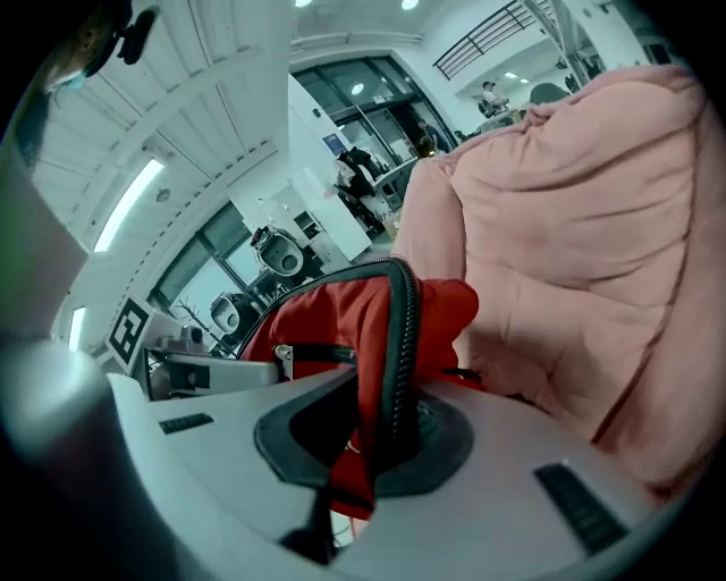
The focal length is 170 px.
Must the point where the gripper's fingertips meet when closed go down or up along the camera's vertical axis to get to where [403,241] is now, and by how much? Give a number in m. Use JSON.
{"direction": "up", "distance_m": 0.158}

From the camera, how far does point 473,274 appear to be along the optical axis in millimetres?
308

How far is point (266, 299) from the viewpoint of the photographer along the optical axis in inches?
116.15

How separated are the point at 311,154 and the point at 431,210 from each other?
323.4 centimetres

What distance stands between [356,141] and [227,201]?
2.830 metres

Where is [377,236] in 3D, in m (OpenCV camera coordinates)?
(0.169, -0.829, 2.756)

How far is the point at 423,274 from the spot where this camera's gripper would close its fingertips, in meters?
0.298

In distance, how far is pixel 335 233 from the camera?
2.526 metres

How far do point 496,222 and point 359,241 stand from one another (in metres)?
2.549

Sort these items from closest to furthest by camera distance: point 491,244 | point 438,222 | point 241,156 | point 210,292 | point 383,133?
point 491,244 < point 438,222 < point 241,156 < point 210,292 < point 383,133

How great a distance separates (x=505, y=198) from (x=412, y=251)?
211 mm

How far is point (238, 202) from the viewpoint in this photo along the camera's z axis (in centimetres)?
228.5

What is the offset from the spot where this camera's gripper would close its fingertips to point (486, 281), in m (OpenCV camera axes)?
(0.229, -0.062, 0.175)

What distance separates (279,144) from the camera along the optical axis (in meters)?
2.197

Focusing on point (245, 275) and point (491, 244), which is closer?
point (491, 244)

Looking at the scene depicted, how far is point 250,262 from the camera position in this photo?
2793 mm

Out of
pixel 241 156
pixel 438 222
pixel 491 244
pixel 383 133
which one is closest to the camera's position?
pixel 491 244

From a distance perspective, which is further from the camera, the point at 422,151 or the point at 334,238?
the point at 422,151

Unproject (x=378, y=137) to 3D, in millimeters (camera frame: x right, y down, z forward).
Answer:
(248, -3268, 3048)

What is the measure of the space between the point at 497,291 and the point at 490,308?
34mm

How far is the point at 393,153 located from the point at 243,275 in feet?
13.121

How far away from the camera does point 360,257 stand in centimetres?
276.2

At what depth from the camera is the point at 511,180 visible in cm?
15.9

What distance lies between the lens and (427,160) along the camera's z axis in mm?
337

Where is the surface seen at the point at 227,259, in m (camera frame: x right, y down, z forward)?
(-2.581, -0.506, 2.628)

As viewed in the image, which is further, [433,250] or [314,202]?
[314,202]

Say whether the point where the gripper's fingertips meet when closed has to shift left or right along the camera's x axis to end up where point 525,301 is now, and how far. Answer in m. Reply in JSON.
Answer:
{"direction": "right", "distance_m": 0.258}
